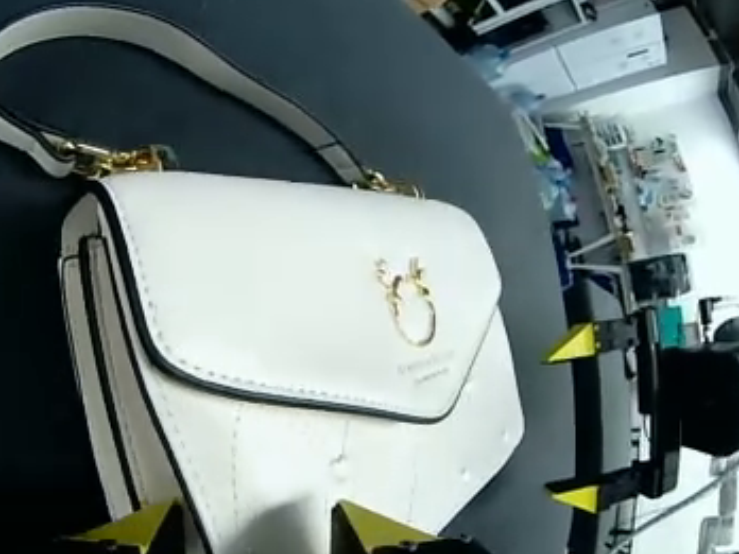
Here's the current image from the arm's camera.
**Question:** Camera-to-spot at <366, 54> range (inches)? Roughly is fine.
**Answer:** 13

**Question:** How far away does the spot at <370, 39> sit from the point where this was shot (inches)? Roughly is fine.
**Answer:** 14

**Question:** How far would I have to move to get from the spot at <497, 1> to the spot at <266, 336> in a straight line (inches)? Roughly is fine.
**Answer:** 151

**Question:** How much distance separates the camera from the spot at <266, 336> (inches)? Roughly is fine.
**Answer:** 4

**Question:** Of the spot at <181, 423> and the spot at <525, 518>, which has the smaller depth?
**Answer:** spot at <181, 423>

